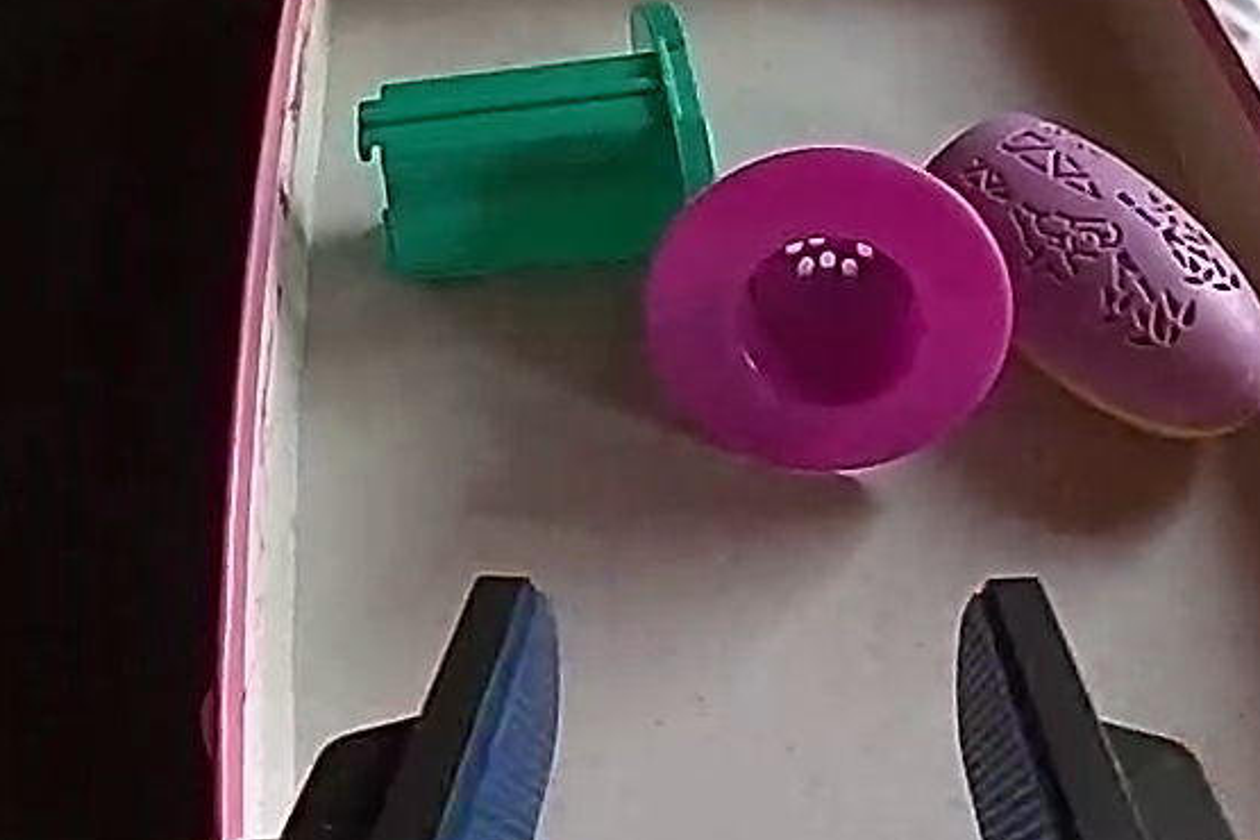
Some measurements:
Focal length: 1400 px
(1) To line the green plastic block @ (552, 160) up horizontally with the purple oval soap in the image, which way should it slide, right or left?
Solution: Right.
(2) If motion from the green plastic block @ (552, 160)'s position to the purple oval soap's position continued one more equal step, would it end up to the left or right of the purple oval soap?
Solution: Right.
